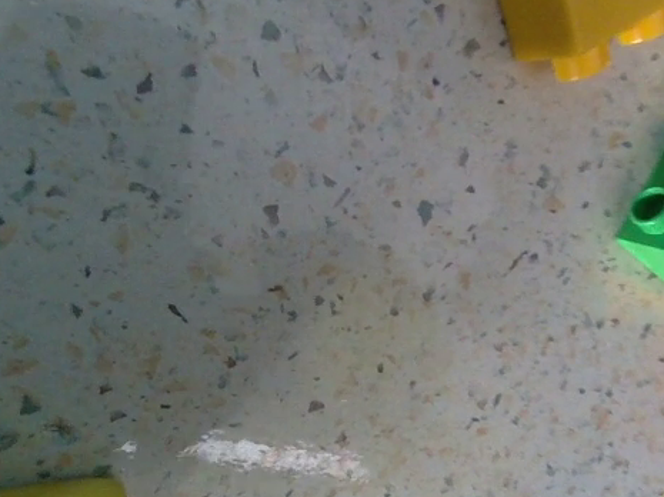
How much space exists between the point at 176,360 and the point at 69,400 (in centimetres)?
1.6

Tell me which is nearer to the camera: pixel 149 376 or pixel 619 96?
pixel 149 376

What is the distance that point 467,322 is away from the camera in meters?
0.108

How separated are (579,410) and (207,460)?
8.7 cm

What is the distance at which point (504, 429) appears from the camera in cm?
11.8

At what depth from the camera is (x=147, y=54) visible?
78 millimetres

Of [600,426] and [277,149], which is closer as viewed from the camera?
[277,149]

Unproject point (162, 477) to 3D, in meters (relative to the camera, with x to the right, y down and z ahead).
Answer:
(-0.028, 0.037, 0.091)

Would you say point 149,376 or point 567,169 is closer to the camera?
point 149,376

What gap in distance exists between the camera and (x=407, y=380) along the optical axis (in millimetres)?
105

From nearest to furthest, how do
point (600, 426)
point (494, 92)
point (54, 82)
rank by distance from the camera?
point (54, 82), point (494, 92), point (600, 426)

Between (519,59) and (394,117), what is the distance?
26 mm

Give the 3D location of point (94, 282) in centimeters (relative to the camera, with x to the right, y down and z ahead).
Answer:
(-3.3, 0.5, 8.1)

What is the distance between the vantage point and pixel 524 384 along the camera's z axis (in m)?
0.118

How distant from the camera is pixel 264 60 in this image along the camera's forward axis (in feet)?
0.273

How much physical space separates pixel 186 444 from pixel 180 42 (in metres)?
0.061

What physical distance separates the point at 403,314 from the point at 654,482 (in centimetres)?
10.5

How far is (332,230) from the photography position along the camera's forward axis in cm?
9.3

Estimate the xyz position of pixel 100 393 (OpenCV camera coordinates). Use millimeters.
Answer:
(-34, 22, 85)

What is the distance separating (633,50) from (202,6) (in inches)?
3.29

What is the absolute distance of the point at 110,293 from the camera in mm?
82

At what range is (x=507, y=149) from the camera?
0.102 m

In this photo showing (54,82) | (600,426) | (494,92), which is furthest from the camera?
(600,426)
